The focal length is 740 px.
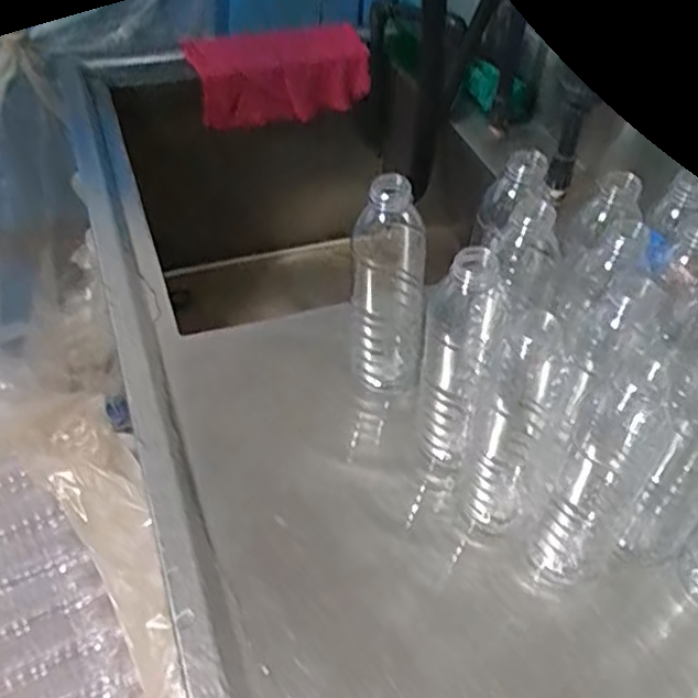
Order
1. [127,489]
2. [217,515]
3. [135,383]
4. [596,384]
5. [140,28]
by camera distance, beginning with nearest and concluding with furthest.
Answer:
1. [596,384]
2. [217,515]
3. [135,383]
4. [127,489]
5. [140,28]

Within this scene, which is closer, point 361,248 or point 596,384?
point 596,384

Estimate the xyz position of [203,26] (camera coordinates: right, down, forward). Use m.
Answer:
(-0.240, -0.530, 1.216)

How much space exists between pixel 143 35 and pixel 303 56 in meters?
0.388

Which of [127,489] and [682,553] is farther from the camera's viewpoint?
[127,489]

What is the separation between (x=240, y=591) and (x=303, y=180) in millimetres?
841

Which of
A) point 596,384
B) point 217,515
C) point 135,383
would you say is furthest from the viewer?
point 135,383

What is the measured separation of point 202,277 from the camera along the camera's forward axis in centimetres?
125.0

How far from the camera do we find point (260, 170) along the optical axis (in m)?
1.170

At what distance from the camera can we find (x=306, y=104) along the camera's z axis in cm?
115.3

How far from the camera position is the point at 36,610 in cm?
98.6

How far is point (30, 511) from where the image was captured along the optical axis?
100.0 cm

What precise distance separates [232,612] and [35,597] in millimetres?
593

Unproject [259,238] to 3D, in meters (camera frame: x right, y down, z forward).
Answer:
(-0.154, -0.190, 1.268)

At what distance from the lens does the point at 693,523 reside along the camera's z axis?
0.529 metres

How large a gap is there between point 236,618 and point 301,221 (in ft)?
2.904

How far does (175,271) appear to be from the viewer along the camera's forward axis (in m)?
1.212

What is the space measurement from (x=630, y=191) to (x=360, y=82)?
708mm

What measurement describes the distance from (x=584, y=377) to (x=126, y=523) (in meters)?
0.593

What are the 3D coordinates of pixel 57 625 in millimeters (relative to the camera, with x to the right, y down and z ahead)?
(-384, 365, 974)

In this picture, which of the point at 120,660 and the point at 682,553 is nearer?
the point at 682,553

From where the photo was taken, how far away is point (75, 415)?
957mm

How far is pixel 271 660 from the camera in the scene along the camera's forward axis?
491 mm
